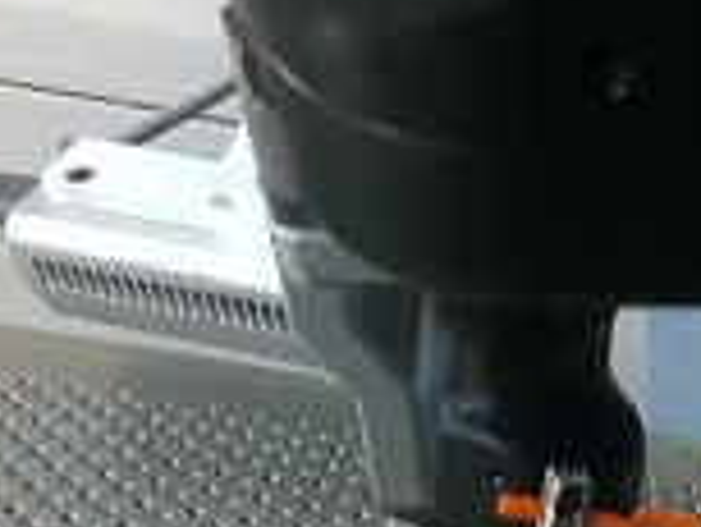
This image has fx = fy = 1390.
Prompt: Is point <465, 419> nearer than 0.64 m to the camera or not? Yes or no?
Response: yes

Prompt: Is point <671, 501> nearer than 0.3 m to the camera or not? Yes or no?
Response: no

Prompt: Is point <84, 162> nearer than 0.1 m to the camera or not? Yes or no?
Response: no

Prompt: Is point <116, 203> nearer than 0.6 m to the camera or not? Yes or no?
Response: yes

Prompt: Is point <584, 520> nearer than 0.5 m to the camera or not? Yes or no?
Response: yes

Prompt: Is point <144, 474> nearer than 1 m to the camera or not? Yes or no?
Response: yes

